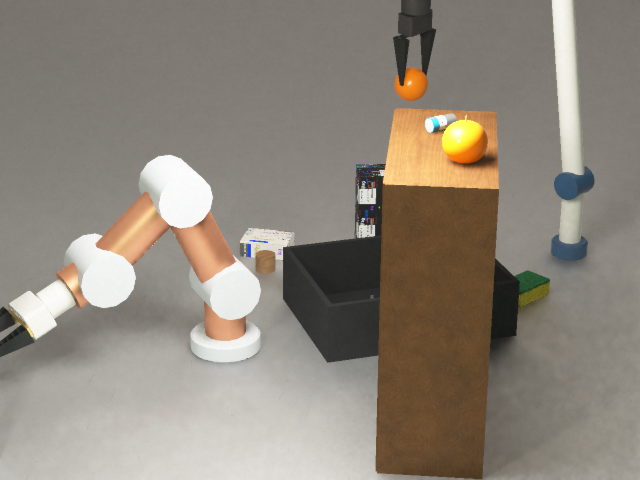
Question: How far is the cylinder @ (265,261) located from the battery @ (439,122)? Measure in feet. Number only.
Answer: 2.7

Question: Please tell me the depth of the battery @ (439,122) as seen from the camera. Measure in feet. Number only.
Answer: 8.7

Question: Quick one: pixel (47,47) or the cylinder @ (265,261), which is farther out from the camera?
Answer: pixel (47,47)

Question: Judging from the image, how far is pixel (46,193) from pixel (281,247)? Measure in feet. Number only.
Answer: 2.3

Question: Not the pixel distance, the real one: how far is pixel (153,289) from pixel (47,47)? Measure in feet. Number only.
Answer: 6.2

